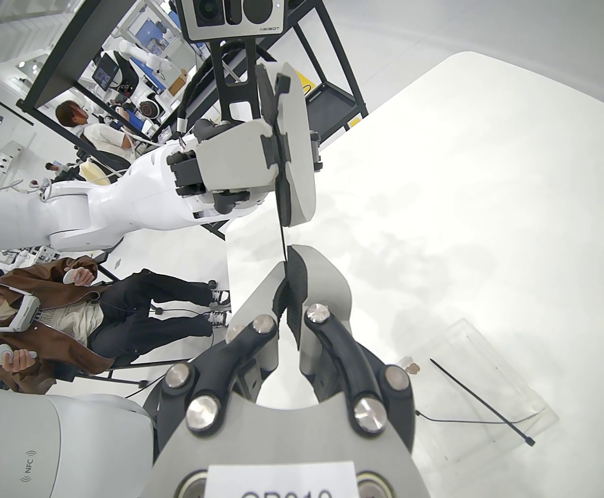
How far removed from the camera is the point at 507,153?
10.54 inches

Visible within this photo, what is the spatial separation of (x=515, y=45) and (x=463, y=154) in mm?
1543

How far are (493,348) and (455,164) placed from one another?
23.1 centimetres

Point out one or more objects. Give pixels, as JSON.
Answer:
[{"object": "thin black zip tie", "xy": [283, 238]}, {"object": "spare black zip tie", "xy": [481, 401]}, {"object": "clear shallow tray", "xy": [508, 377]}]

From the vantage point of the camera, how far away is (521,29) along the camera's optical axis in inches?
41.90

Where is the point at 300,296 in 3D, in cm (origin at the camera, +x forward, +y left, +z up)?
(9.8, -0.1, -2.2)

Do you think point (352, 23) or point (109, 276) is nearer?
point (109, 276)

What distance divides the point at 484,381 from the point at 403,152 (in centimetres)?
31.5

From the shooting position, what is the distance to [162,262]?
172.3cm

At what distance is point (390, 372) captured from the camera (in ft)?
0.224

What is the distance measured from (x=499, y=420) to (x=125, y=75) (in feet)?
8.260

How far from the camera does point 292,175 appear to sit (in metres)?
0.084

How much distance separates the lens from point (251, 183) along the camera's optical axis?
8.8 centimetres

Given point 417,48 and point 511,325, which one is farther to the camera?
point 417,48

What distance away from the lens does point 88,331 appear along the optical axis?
0.896 meters

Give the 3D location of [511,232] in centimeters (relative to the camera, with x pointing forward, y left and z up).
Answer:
(23.2, -23.2, 1.4)

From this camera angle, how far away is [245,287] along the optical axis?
1.367 ft

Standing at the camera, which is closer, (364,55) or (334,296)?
(334,296)
